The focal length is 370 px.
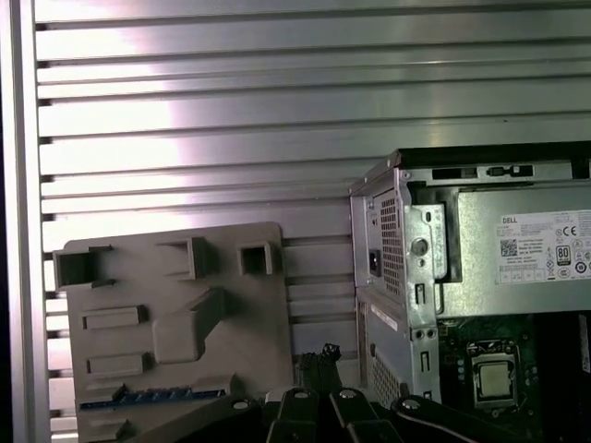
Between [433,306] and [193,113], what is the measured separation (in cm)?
29.8

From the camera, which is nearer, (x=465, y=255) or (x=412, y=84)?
(x=465, y=255)

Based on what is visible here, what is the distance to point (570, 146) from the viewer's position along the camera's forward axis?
21.2 centimetres

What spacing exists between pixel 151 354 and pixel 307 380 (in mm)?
274

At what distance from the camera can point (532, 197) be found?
0.730ft

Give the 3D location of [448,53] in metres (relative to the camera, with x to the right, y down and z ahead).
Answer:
(0.164, -0.185, 0.386)

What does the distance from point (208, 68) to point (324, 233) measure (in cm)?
21.0

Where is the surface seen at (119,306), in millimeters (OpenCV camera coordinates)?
(-173, 80, 361)

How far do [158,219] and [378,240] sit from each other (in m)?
0.22

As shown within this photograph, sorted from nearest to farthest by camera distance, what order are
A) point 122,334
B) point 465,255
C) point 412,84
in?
point 465,255 → point 122,334 → point 412,84

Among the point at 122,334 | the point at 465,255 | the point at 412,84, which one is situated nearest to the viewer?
the point at 465,255

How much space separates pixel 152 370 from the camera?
361mm

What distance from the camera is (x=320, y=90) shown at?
0.38 m

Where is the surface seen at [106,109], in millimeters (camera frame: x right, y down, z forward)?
(-194, -122, 376)

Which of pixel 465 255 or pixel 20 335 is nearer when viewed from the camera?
pixel 465 255

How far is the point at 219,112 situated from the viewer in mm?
378

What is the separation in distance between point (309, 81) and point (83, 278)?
0.987ft

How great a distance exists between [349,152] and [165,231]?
0.20 metres

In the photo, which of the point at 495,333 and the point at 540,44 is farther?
the point at 540,44

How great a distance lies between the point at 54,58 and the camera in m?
0.38

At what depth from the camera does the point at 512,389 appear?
357 millimetres

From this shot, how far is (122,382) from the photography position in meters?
0.36

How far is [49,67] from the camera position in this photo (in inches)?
14.84
